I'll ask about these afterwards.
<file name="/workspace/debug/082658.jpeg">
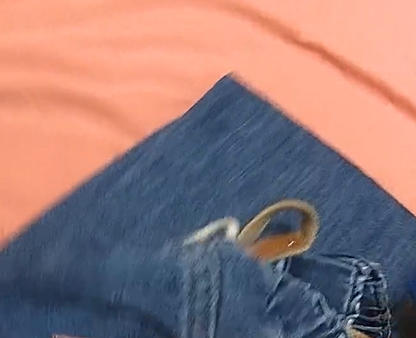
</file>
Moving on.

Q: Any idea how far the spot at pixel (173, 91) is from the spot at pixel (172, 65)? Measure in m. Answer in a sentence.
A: The estimated distance from the spot at pixel (172, 65) to the spot at pixel (173, 91) is 0.033 m.
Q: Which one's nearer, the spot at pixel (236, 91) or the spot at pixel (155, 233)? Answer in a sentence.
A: Weighing the spot at pixel (236, 91) against the spot at pixel (155, 233) for camera distance, the nearer is the spot at pixel (155, 233).
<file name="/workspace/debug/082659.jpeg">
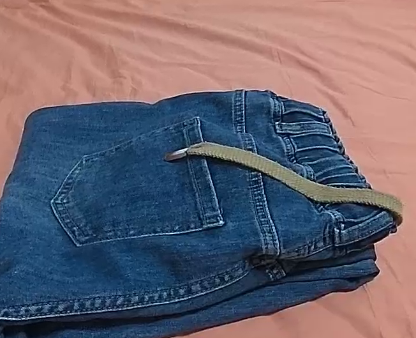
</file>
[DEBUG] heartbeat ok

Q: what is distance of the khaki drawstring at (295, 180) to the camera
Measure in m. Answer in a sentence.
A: The khaki drawstring at (295, 180) appears at a camera distance of 0.389 m.
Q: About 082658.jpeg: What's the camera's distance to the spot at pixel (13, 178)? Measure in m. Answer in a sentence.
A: The distance between the lens and the spot at pixel (13, 178) is 0.336 m.
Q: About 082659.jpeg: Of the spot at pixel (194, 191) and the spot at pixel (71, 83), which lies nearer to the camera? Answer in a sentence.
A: When the spot at pixel (194, 191) and the spot at pixel (71, 83) are compared by distance to the camera, the closer is the spot at pixel (194, 191).
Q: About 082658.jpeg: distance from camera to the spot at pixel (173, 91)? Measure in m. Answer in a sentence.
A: The camera sees the spot at pixel (173, 91) at a depth of 0.384 m.
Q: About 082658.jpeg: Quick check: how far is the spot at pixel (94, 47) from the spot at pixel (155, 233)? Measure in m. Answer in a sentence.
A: In the real scene, the spot at pixel (94, 47) and the spot at pixel (155, 233) are separated by 0.203 m, point to point.
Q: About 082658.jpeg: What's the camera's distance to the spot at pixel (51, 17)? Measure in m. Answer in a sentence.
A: The camera's distance to the spot at pixel (51, 17) comes out to 0.449 m.
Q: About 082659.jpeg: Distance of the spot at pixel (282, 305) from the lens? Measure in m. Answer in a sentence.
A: Seen from the camera, the spot at pixel (282, 305) lies at a depth of 0.351 m.
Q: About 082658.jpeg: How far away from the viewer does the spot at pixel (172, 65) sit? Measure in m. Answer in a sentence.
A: The picture puts the spot at pixel (172, 65) at a depth of 0.403 m.
